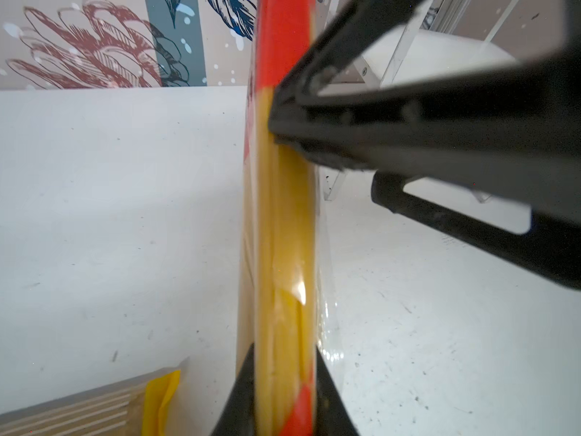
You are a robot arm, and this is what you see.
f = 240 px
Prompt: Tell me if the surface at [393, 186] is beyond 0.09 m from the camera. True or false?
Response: True.

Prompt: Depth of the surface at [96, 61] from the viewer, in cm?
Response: Close to 40.9 cm.

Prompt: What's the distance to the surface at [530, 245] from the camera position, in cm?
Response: About 9.1 cm from the camera.

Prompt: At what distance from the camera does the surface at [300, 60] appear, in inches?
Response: 2.6 in.

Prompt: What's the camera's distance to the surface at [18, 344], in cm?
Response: Maybe 19.6 cm.

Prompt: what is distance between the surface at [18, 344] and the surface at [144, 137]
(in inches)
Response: ~10.6 in

